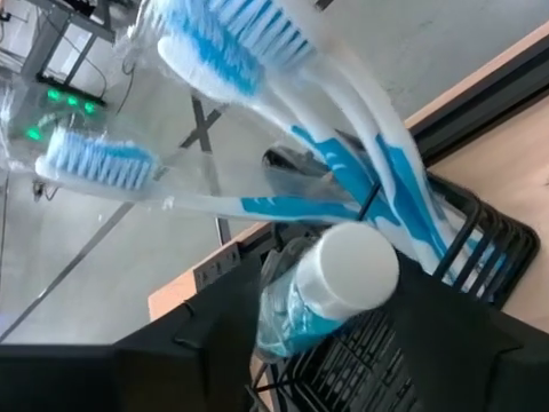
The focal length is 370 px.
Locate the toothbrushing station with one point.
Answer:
(483, 248)

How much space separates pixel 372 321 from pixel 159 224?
1969 millimetres

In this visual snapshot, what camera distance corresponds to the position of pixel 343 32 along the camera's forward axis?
141.1cm

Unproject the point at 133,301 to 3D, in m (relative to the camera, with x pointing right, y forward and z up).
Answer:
(-0.793, 2.104, -0.538)

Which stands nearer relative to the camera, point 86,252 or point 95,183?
point 95,183

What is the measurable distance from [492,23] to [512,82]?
108.5 cm

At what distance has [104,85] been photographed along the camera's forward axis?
3.03 metres

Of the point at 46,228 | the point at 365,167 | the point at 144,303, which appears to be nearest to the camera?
the point at 365,167

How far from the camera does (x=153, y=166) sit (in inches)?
4.64

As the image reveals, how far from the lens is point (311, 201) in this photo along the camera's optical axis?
0.15 m

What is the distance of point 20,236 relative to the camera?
379.6cm

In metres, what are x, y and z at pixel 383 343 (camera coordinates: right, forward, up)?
(0.062, 0.205, -0.078)

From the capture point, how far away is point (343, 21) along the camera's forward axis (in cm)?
142.3

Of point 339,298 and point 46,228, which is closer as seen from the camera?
point 339,298

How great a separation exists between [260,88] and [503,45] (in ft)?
3.88

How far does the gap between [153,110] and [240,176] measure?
242.5cm

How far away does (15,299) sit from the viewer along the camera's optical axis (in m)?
3.55

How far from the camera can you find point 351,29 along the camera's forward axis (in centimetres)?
138.8
